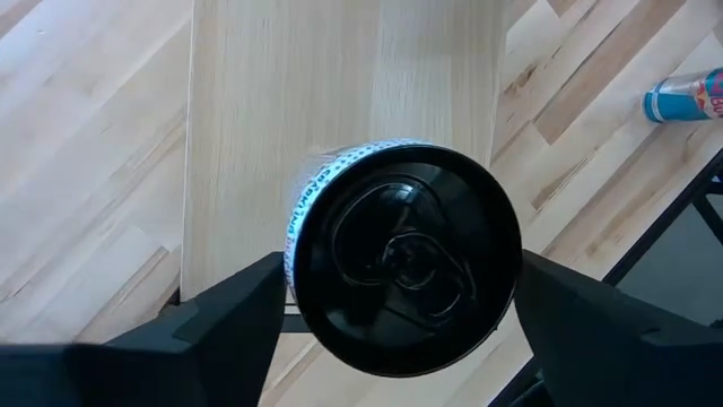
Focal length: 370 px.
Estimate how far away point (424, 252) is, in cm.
9.7
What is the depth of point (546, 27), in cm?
40.6
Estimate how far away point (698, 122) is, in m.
0.466
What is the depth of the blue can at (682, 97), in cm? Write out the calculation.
Actual size ≈ 5.3 cm
Endpoints: (680, 75), (686, 122)
Size in pixels = sqrt((686 - 680)^2 + (122 - 75)^2) = 47 px
Depth = focal length * actual size / size in pixels = 370 * 5.3 / 47 = 41.7 cm
